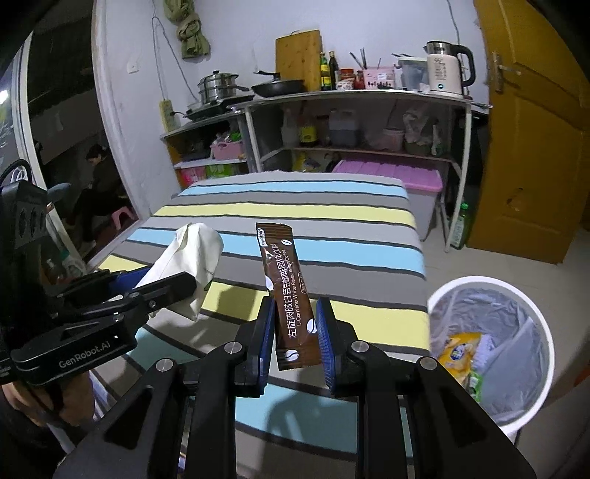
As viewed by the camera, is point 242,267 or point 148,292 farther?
point 242,267

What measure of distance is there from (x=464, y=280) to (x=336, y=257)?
0.679 feet

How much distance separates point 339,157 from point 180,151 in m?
1.112

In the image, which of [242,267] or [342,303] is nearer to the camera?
[342,303]

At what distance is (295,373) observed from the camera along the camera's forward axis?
0.179m

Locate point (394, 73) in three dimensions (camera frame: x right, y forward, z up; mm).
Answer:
(450, 717, 785)

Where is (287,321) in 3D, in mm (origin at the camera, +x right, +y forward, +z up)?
(-3, 112, -38)

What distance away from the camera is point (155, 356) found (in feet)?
0.658

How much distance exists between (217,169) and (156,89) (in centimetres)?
77.2

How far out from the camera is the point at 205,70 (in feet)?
4.227

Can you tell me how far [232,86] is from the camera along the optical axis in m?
1.007

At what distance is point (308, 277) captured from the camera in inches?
10.67

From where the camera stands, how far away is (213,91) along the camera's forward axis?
3.479 feet

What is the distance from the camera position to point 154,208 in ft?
4.533

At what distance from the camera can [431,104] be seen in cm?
86.0

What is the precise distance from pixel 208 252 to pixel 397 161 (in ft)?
3.950

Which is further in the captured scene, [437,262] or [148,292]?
[437,262]

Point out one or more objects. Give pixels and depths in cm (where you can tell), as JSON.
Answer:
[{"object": "white trash bin", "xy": [490, 294]}, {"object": "brown coffee sachet", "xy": [291, 294], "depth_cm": 12.3}]
